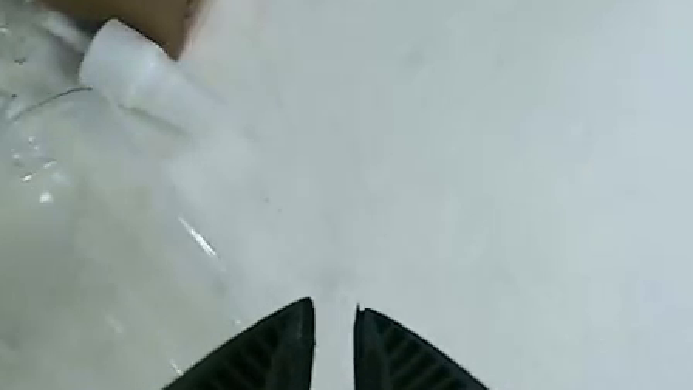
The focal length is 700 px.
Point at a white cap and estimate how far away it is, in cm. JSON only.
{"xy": [135, 68], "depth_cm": 22.1}
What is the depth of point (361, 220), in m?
0.255
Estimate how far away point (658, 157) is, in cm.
34.7
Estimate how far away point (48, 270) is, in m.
0.201
